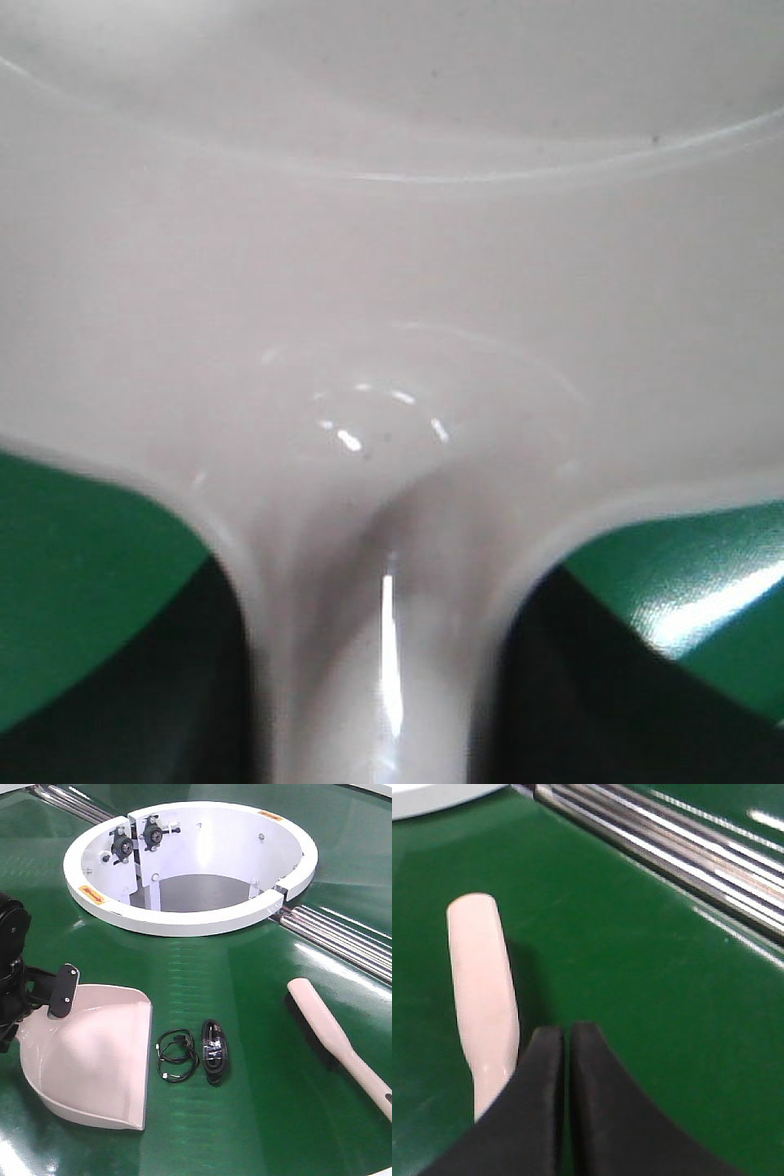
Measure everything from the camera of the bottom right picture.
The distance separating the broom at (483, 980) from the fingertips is 0.224 m.
